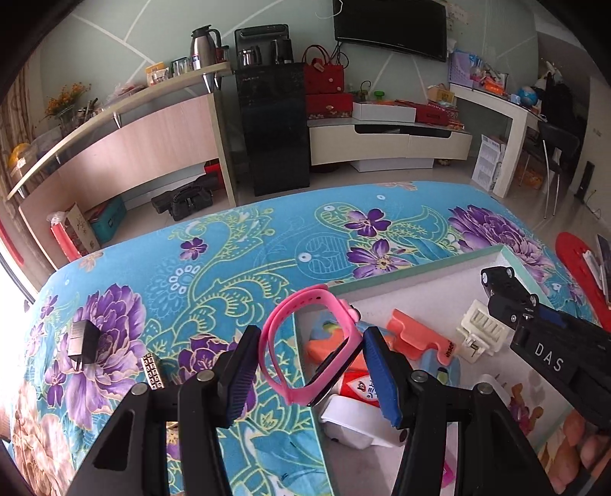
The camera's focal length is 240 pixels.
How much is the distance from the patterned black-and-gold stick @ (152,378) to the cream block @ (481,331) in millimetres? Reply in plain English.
Straight-line distance, the patterned black-and-gold stick @ (152,378) to the cream block @ (481,331): 308 millimeters.
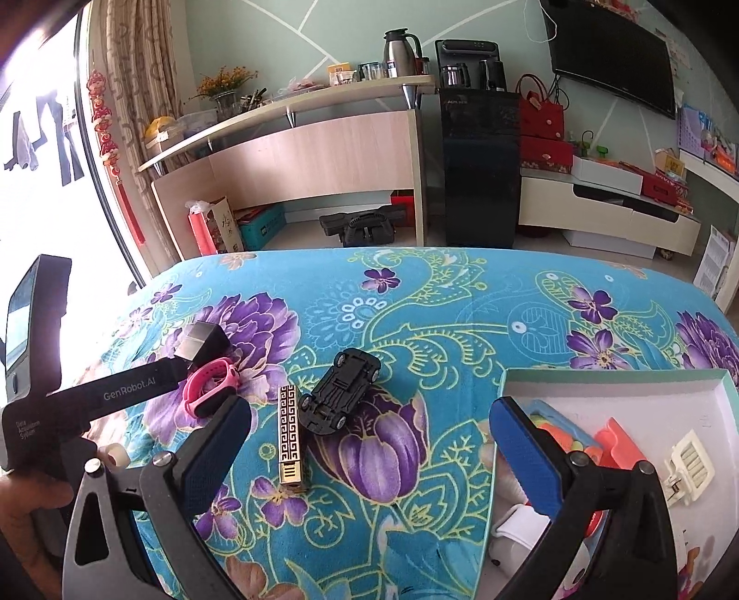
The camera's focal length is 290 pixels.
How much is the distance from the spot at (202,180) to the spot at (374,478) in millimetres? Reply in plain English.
Straight-line distance, the spot at (202,180) to the spot at (374,478): 1710 millimeters.
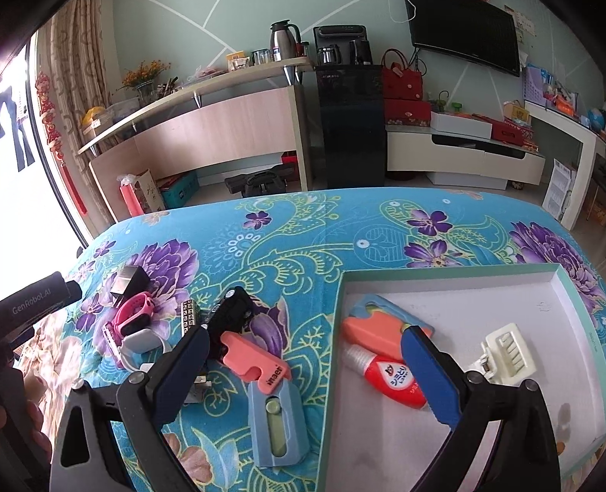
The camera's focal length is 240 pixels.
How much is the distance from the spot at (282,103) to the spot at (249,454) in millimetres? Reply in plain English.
Straight-line distance, the spot at (282,103) to the spot at (249,454): 1411 millimeters.
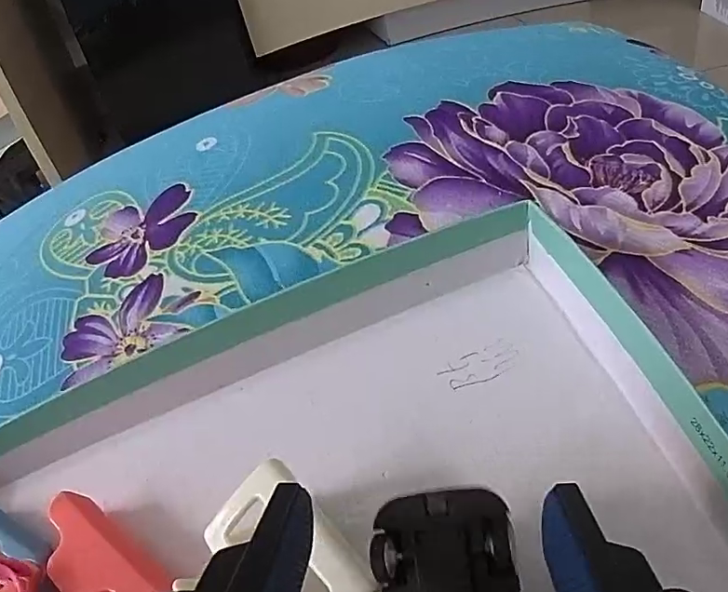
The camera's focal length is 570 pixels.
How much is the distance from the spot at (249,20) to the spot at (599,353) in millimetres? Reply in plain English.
Straight-line distance, the spot at (249,20) to the spot at (599,353): 1183 millimeters.
